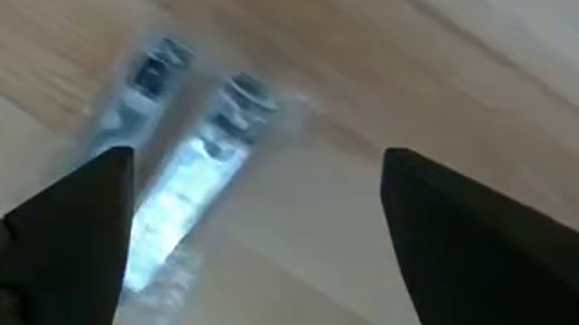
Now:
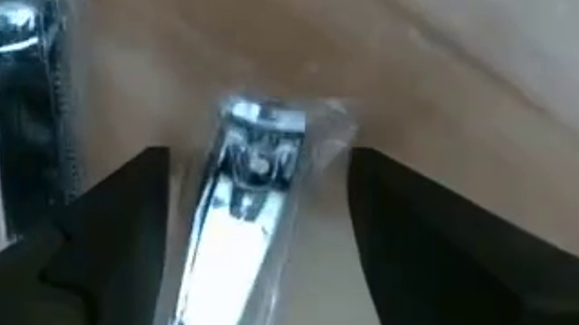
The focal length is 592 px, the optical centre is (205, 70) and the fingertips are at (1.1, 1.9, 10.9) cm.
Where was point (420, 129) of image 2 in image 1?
[416, 82]
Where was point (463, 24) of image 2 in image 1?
[451, 2]
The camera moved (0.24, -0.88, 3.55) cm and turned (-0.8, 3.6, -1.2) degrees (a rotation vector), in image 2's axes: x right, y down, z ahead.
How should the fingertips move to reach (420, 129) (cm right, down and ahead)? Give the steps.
In image 1: (416, 82)
Lens distortion: small
Corrected for the turn = (416, 82) rotated by (0.8, -3.6, 1.2) degrees = (375, 78)
Shift in y = 78 − 129 = -51 px
Pixels from centre = 78 − 70 = 8 px
Depth = (focal length × move down − pixels from centre × move ahead) / shift = (592 × (-0.88) − 8 × 3.55) / (-51) = (-520.96 − 28.4) / (-51) = -549.36 / (-51) = 10.8 cm
Right of the camera = (x − centre x) × depth / focal length = (420 − 205) × 10.8 / 592 = 3.9 cm
Down from the camera = (y − centre y) × depth / focal length = (129 − 70) × 10.8 / 592 = 1.1 cm
Offset = (right, down, depth) − fingertips = (3.9, 1.1, 10.8) − (1.1, 1.9, 10.9) = (2.8, -0.8, -0.1) cm
Would closing now pinch that exact spot? maybe
